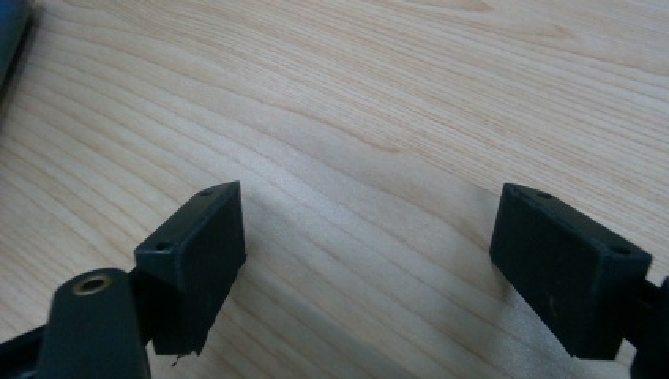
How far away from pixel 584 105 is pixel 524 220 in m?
0.082

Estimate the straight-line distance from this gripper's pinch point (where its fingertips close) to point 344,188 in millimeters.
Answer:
10

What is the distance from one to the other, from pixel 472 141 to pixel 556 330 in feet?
0.228

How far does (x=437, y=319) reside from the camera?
0.307ft

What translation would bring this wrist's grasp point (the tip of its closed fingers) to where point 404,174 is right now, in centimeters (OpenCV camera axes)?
(1.5, -1.4, 0.3)

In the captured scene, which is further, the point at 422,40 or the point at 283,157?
the point at 422,40

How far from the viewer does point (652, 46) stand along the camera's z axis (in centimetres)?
14.4

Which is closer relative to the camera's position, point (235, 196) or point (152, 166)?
point (235, 196)

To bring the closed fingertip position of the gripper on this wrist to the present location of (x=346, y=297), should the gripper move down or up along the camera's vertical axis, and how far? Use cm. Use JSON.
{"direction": "down", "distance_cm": 2.2}

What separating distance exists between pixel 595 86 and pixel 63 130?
203mm

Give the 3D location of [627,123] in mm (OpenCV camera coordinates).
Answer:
(108, -24, 125)

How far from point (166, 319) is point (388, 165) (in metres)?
0.080

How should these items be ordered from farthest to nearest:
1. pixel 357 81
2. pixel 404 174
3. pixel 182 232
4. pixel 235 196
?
pixel 357 81, pixel 404 174, pixel 235 196, pixel 182 232

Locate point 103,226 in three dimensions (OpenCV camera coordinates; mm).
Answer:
(-72, 11, 107)

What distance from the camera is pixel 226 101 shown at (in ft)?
0.429

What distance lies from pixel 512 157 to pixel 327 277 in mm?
76

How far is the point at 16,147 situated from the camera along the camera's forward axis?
121 millimetres

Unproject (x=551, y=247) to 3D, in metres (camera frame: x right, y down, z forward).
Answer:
(0.045, 0.012, 0.070)

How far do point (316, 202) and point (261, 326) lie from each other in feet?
0.131

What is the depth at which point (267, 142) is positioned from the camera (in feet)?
0.399

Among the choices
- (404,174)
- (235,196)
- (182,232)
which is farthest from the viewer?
(404,174)

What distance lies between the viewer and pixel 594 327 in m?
0.062

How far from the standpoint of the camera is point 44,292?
0.098 meters

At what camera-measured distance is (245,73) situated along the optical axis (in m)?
0.138

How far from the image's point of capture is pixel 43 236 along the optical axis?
0.105 metres

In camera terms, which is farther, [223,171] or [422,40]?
[422,40]

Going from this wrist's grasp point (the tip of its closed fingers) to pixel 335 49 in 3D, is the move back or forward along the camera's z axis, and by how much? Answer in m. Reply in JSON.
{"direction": "forward", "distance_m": 0.031}
